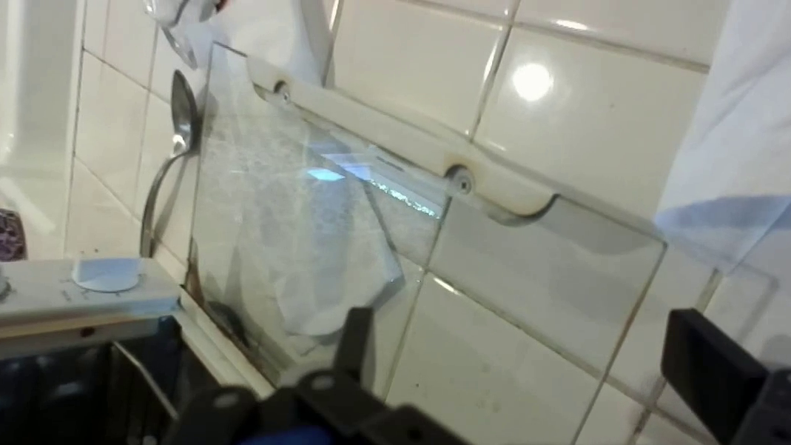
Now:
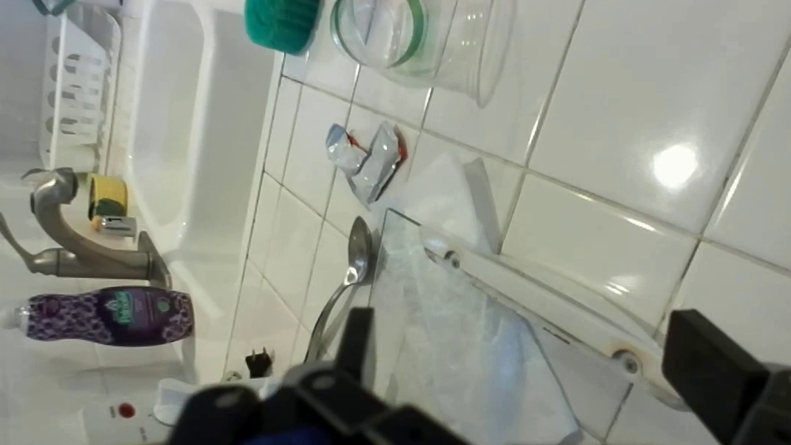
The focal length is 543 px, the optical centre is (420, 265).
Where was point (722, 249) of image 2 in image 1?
[530, 30]
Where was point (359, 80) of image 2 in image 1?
out of view
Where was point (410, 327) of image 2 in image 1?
[239, 190]
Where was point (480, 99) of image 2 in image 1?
out of view
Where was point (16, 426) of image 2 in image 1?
out of view
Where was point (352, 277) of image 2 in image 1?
[179, 146]
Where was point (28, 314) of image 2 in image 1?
out of view
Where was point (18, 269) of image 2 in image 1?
out of view
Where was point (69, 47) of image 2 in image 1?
out of view
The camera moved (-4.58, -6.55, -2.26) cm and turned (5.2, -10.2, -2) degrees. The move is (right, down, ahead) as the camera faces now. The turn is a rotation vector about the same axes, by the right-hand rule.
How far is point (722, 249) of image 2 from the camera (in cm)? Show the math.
Match in image 1: (530, 30)
Lens distortion: small
Without the rotation = (530, 30) rotated by (-5.2, 10.2, 2) degrees = (637, 81)
Disparity in y = 81 - 249 = -168 px
Pixels from centre = 81 - 265 = -184 px
Depth = (focal length * move down - pixels from centre * move ahead) / disparity = (543 * (-6.55) - (-184) * (-2.26)) / (-168) = (-3556.65 - 415.84) / (-168) = -3972.49 / (-168) = 23.6 cm
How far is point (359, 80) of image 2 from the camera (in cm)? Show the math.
Match in image 1: out of view, so can't triangulate
Depth: about 48.1 cm
